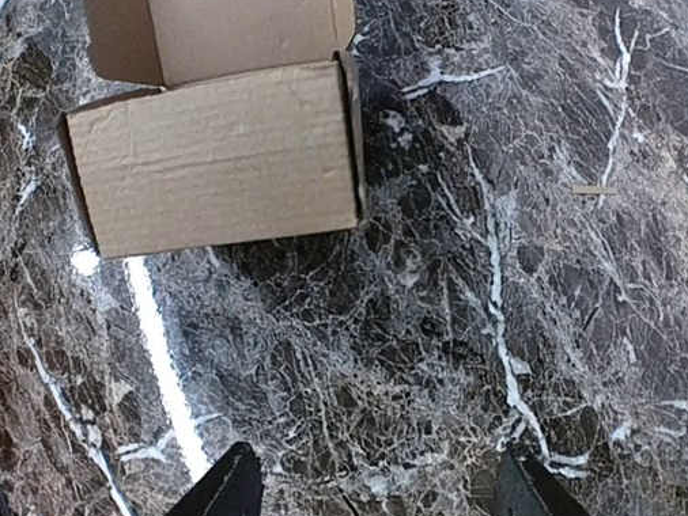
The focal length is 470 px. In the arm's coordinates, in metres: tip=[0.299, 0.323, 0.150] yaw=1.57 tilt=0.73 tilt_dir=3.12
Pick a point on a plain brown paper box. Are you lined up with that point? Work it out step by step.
Plain brown paper box: at (218, 3)
Where the gripper would land if it went straight down: (377, 410)
Gap right in the picture ≈ -0.081 m
Gap up in the picture ≈ 0.195 m
Picture right, in the arm's axes = (cos(yaw), sin(yaw)) = (cos(1.57), sin(1.57)) = (0.001, 1.000)
Picture up, in the arm's axes = (-sin(yaw), cos(yaw)) = (-1.000, 0.001)
Move = gap right × picture right + gap up × picture up = -0.081 × (0.001, 1.000) + 0.195 × (-1.000, 0.001) = (-0.195, -0.081) m
Goal = tip + move = (0.299, 0.323) + (-0.195, -0.081) = (0.104, 0.242) m
Length of the move = √((-0.195)² + (-0.081)²) = 0.211 m
Lined up (within 0.02 m)? 0.211 ≥ 0.02, so no
